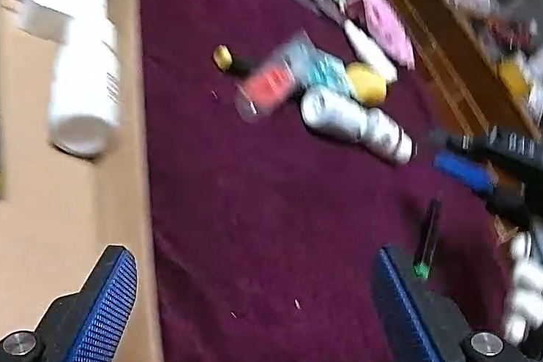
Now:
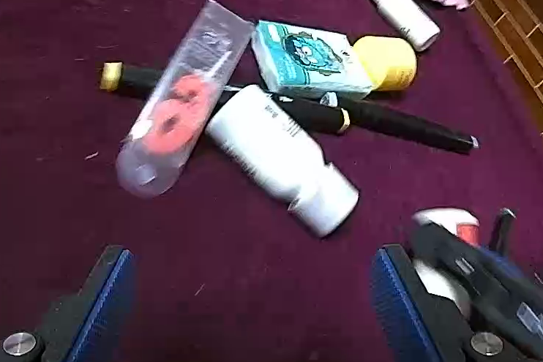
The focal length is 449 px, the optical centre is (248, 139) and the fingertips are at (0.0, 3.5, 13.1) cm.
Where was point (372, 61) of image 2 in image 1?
[359, 81]
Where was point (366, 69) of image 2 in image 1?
[355, 85]
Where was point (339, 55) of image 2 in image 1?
[341, 73]
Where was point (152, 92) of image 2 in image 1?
[250, 72]
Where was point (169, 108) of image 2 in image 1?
[264, 80]
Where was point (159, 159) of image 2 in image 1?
[260, 106]
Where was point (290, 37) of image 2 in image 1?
[313, 54]
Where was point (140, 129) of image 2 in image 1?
[245, 90]
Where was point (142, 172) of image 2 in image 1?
[252, 109]
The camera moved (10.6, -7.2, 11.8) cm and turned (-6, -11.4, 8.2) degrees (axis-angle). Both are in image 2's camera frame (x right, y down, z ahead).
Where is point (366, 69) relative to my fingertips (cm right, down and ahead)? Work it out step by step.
Same point in image 1: (355, 85)
Lens distortion: small
Without the rotation = (355, 85) rotated by (6, 11.4, -8.2) degrees = (445, 8)
Shift in x = 445 - 366 = 79 px
Pixels from centre = 445 - 248 = 197 px
Depth = (focal length * move right - pixels from centre * move ahead) / shift = (449 * 10.6 - 197 * 11.8) / 79 = (4759.4 - 2324.6) / 79 = 2434.8 / 79 = 30.8 cm
Right of the camera ~ 8.3 cm
Down from the camera ~ -5.0 cm
From the fingertips = (right, down, depth) - fingertips = (8.3, -5.0, 30.8) - (0.0, 3.5, 13.1) = (8.3, -8.5, 17.7) cm
Would the fingertips close on that exact spot? no
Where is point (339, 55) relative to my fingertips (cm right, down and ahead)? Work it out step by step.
Same point in image 1: (341, 73)
Lens distortion: small
Without the rotation = (341, 73) rotated by (6, 11.4, -8.2) degrees = (428, -2)
Shift in x = 428 - 339 = 89 px
Pixels from centre = 428 - 248 = 180 px
Depth = (focal length * move right - pixels from centre * move ahead) / shift = (449 * 10.6 - 180 * 11.8) / 89 = (4759.4 - 2124) / 89 = 2635.4 / 89 = 29.6 cm
Right of the camera ~ 6.2 cm
Down from the camera ~ -5.7 cm
From the fingertips = (right, down, depth) - fingertips = (6.2, -5.7, 29.6) - (0.0, 3.5, 13.1) = (6.2, -9.2, 16.5) cm
Would the fingertips close on that exact spot? no
